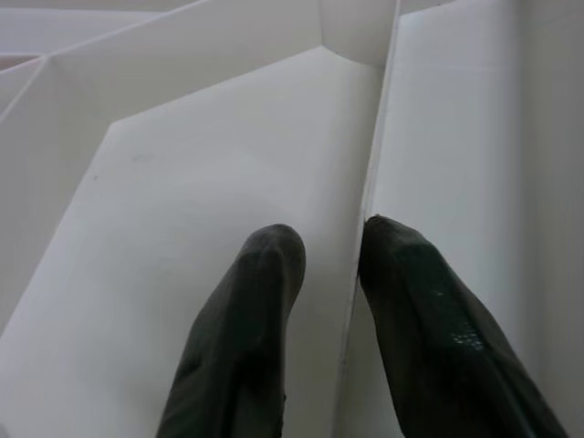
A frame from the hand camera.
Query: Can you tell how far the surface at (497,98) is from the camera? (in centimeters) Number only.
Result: 16.5
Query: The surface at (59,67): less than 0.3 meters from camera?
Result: yes
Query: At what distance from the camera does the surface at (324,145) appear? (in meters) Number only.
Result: 0.173
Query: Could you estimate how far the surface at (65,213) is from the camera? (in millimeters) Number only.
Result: 190
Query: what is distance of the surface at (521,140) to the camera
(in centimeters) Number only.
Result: 15.0
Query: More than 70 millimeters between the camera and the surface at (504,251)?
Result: yes
